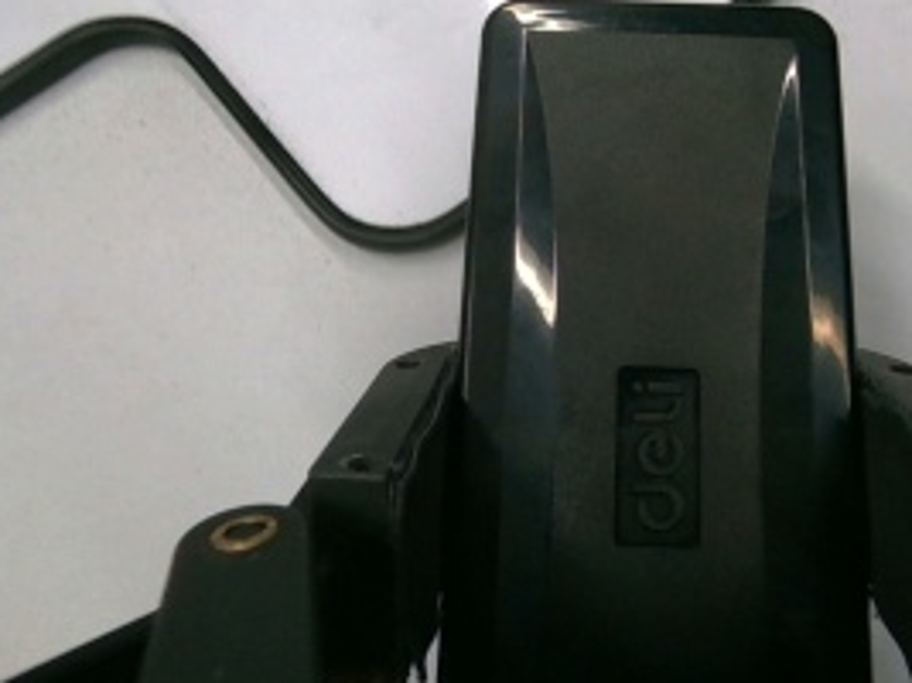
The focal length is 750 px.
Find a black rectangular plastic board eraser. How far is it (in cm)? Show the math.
Position in the image: (657, 561)
Edge pixels: (462, 375), (848, 375)
Apparent size = 848 - 462 = 386 px
True size ~ 4.1 cm
Distance = focal length * true size / apparent size = 750 * 4.1 / 386 = 8.0 cm
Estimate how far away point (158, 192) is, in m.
0.141
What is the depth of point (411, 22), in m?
0.147
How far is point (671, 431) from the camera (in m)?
0.077
